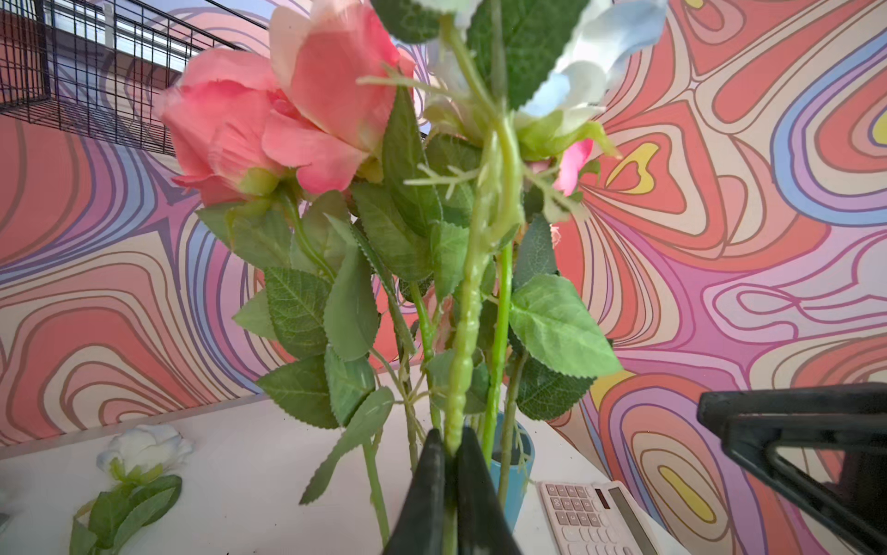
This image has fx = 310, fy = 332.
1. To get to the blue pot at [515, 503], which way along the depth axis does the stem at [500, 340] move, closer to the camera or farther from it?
Farther
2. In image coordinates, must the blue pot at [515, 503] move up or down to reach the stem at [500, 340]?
Up
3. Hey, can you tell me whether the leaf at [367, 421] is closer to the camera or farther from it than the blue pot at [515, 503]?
Closer
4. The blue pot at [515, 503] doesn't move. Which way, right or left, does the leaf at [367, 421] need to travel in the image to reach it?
Right
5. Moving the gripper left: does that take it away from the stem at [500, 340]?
Yep
